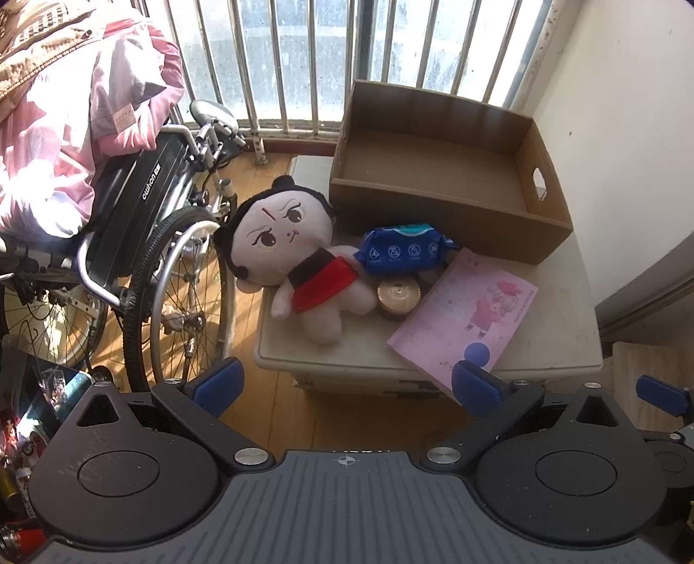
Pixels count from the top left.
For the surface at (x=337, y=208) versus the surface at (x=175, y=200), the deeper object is the surface at (x=175, y=200).
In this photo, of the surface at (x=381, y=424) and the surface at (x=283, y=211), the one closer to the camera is the surface at (x=283, y=211).
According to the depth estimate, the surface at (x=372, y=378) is 403 millimetres from the camera.
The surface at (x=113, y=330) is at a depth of 893 millimetres.
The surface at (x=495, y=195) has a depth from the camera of 538 millimetres.
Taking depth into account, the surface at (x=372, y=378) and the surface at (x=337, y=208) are 227 millimetres apart.
